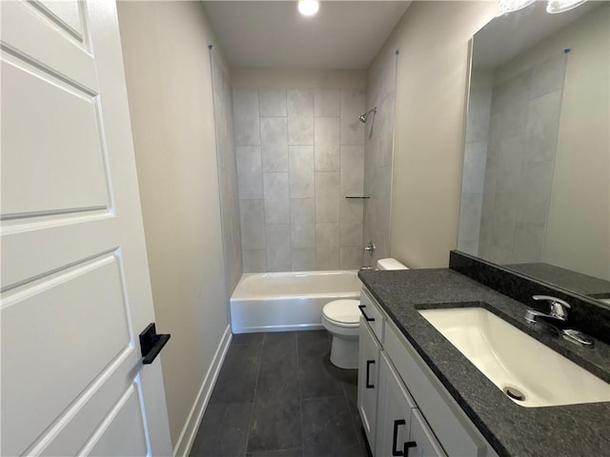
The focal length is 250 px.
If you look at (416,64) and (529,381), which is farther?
(416,64)

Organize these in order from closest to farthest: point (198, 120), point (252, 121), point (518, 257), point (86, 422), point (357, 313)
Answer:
point (86, 422), point (518, 257), point (198, 120), point (357, 313), point (252, 121)

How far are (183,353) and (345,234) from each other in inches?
83.5

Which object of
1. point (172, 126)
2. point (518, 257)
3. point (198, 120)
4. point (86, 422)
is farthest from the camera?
point (198, 120)

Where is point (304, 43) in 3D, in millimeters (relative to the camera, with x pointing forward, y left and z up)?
(2176, 4, 1634)

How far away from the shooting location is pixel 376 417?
1.12 metres

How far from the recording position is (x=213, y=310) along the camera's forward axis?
6.08 ft

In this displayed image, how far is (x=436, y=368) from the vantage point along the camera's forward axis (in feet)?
2.10

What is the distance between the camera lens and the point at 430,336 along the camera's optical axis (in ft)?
2.50

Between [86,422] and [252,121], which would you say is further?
[252,121]

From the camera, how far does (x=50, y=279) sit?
0.45 metres

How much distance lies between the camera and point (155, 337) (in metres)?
0.79

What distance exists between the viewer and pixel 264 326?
2.42 metres

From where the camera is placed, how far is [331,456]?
1295 mm

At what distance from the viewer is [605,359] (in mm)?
632

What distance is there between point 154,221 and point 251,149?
189 centimetres

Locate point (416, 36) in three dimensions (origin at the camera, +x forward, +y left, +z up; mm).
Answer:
(1656, -752, 1289)

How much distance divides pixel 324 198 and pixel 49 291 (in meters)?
2.60

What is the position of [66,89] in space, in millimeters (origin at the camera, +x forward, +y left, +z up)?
(499, 483, 281)

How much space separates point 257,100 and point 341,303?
7.39 ft

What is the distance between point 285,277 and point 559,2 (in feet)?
9.11

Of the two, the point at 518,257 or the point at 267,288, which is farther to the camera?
the point at 267,288

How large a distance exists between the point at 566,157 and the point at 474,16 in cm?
83
